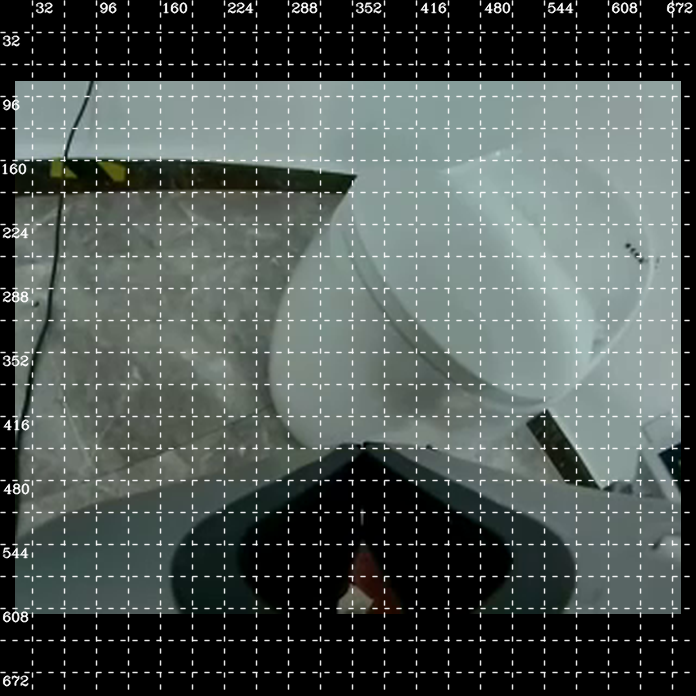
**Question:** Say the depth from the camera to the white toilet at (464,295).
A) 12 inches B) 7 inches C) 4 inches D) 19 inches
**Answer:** A

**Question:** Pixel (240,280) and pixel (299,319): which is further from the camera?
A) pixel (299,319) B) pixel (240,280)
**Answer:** B

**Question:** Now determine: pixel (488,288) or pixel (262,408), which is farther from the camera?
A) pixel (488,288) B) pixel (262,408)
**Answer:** B

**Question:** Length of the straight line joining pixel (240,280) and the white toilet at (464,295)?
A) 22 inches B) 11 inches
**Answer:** A

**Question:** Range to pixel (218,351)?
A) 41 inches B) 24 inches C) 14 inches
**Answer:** B

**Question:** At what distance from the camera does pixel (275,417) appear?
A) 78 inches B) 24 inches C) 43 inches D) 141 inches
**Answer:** B

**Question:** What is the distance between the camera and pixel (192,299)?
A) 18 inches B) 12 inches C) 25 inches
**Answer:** C

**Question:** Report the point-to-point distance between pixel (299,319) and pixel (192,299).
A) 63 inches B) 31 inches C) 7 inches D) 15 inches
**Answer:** D

